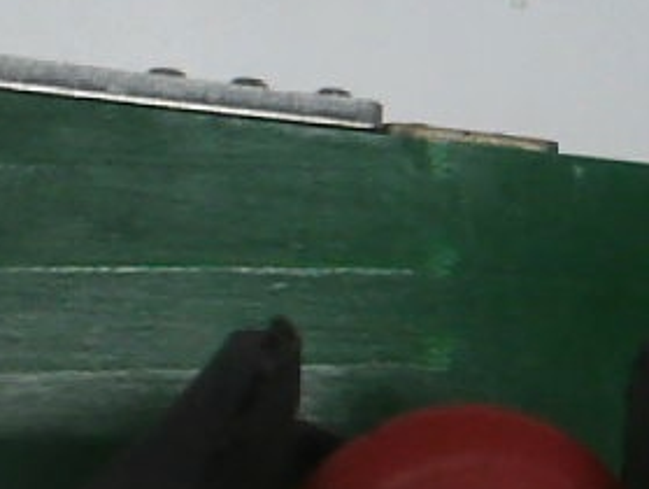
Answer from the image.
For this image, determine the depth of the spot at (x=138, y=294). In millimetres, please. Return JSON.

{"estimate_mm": 178}

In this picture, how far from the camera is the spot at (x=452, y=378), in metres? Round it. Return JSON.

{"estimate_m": 0.19}

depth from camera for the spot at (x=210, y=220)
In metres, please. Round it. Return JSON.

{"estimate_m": 0.18}

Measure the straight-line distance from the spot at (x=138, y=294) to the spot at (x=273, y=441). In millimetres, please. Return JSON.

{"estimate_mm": 68}

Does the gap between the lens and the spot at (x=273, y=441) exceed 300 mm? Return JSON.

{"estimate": false}

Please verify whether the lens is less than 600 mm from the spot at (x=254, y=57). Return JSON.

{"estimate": true}

